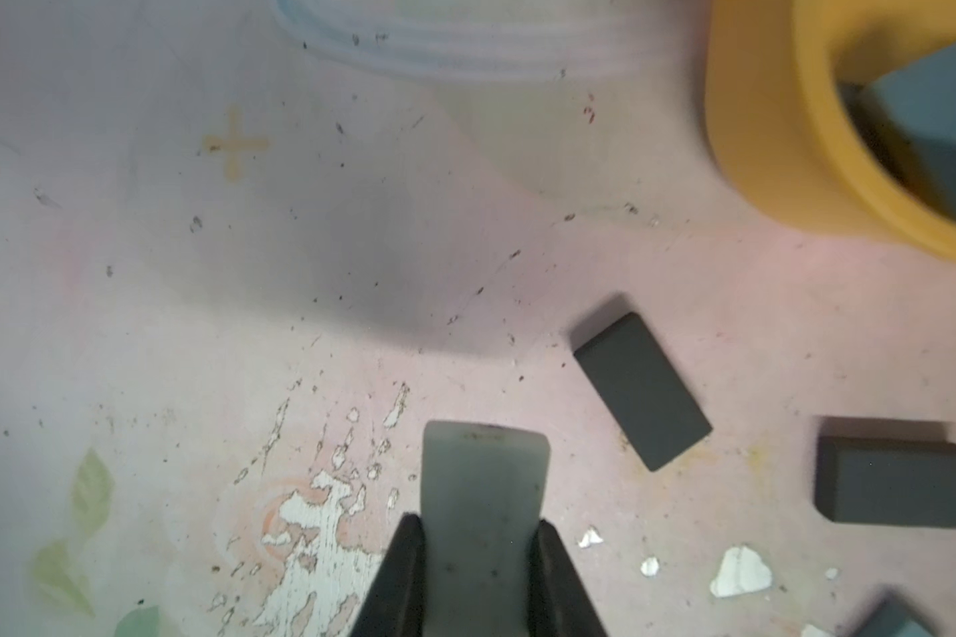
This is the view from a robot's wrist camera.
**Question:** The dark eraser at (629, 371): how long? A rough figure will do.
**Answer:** 0.05 m.

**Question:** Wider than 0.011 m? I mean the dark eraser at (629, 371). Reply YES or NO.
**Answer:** YES.

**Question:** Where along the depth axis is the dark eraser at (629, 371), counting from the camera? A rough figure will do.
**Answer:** 0.15 m.

